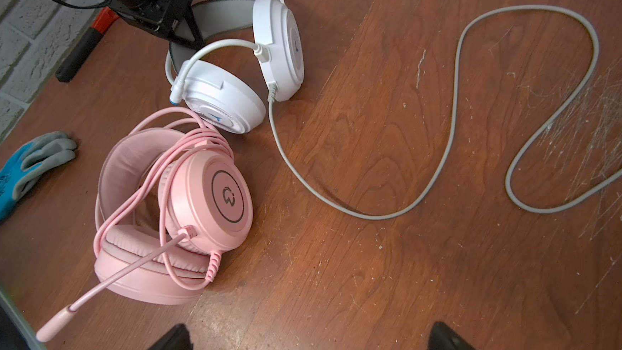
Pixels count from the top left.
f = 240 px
If I poke the pink headset on its right side, will it slide toward the centre of the photo?
no
If objects in the photo were listed from top to bottom, which of the pink headset or the earcup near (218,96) would come later?
the pink headset
With x increasing rightward, is the step dx from the image centre to the pink headset positive?
no
